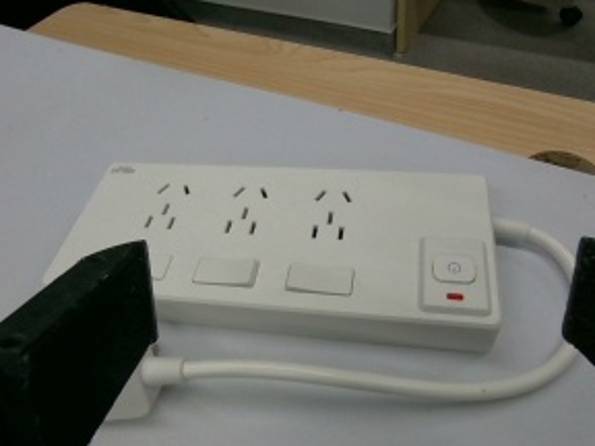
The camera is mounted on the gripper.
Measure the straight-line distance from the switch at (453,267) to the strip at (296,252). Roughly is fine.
7 cm
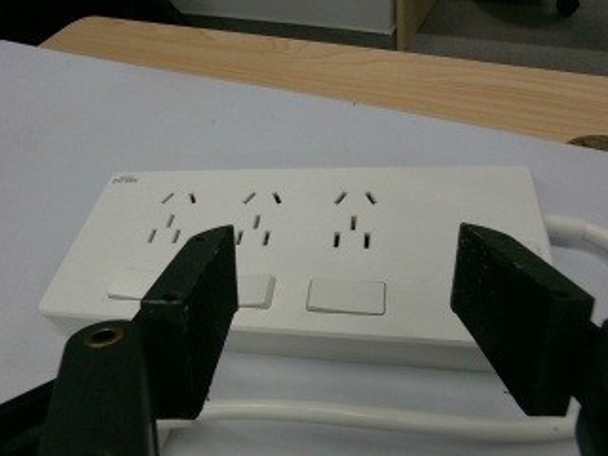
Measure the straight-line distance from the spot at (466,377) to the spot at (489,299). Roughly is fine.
8 cm
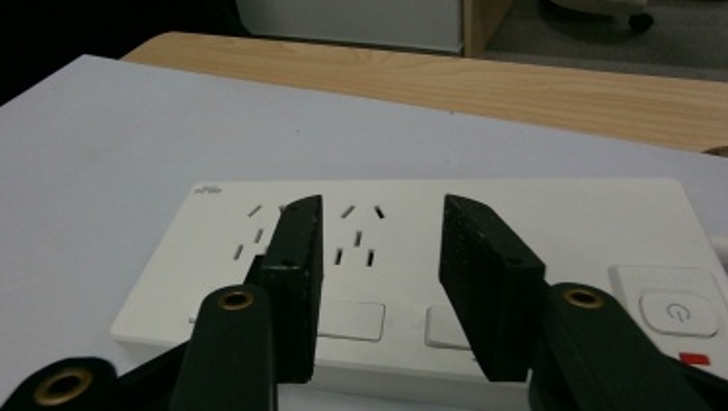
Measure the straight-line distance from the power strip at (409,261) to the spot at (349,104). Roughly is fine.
15 cm
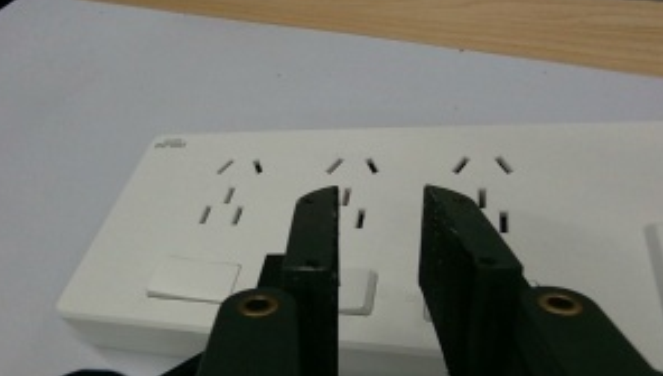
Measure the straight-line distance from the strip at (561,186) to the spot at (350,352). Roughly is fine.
8 cm
